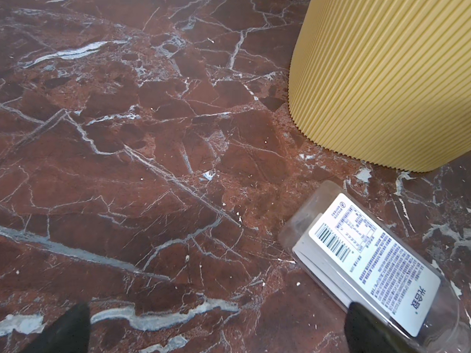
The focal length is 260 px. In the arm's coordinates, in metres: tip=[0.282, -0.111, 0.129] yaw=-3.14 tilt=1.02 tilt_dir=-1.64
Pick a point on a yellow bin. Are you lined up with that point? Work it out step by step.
Yellow bin: pixel (441, 47)
Spot straight below the gripper: (194, 333)
Gap right in the picture ≈ 0.142 m
Gap up in the picture ≈ 0.142 m
Picture right, in the arm's axes = (cos(yaw), sin(yaw)) = (cos(-3.14), sin(-3.14)) = (-1.000, -0.002)
Picture up, in the arm's axes = (-sin(yaw), cos(yaw)) = (0.002, -1.000)
Move = gap right * picture right + gap up * picture up = 0.142 * (-1.000, -0.002) + 0.142 * (0.002, -1.000) = (-0.142, -0.142) m
Target = tip + move = (0.282, -0.111) + (-0.142, -0.142) = (0.140, -0.253) m
Distance to move = sqrt((-0.142)^2 + (-0.142)^2) = 0.201 m
Lined up (within 0.02 m)? 0.201 >= 0.02, so no
